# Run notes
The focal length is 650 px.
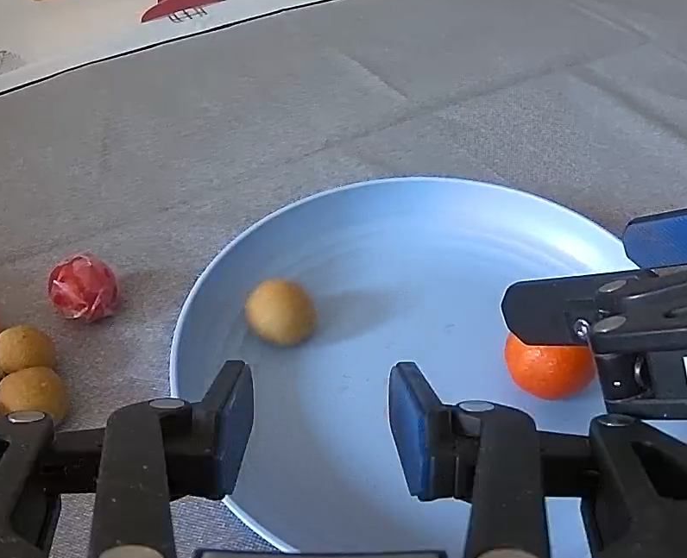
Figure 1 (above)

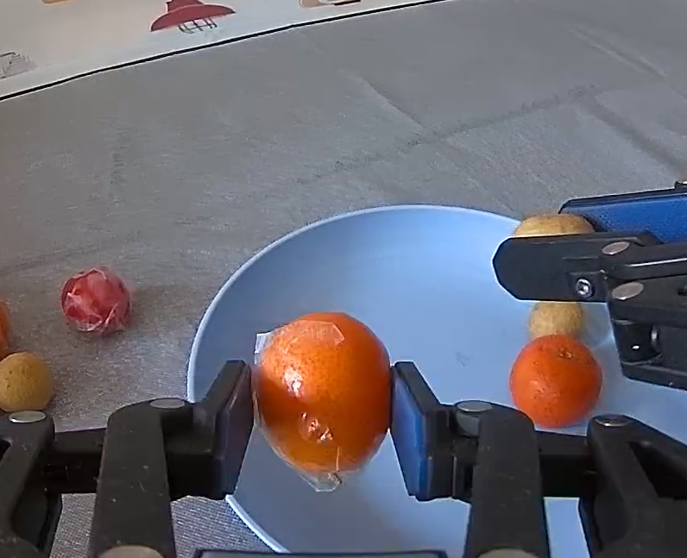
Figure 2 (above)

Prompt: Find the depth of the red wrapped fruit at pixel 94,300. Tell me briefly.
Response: Depth: 26.3 cm.

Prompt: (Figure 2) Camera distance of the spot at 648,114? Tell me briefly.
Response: Depth: 45.2 cm.

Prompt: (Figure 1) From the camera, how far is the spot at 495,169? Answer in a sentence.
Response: That's 35.6 cm.

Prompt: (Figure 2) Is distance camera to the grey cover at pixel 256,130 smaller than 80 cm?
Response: Yes.

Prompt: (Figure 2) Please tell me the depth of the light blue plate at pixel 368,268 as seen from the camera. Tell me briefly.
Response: Close to 30.4 cm.

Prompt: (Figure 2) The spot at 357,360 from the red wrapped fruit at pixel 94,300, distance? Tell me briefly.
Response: Straight line: 16.4 cm.

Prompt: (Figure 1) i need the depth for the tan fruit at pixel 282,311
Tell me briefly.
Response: Close to 25.1 cm.

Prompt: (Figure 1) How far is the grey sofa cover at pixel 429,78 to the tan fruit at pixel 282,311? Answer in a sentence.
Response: That's roughly 25.0 cm.

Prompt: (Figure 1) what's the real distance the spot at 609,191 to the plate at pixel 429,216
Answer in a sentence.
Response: It comes to 11.7 cm.

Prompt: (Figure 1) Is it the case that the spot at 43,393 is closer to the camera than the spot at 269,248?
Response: Yes.

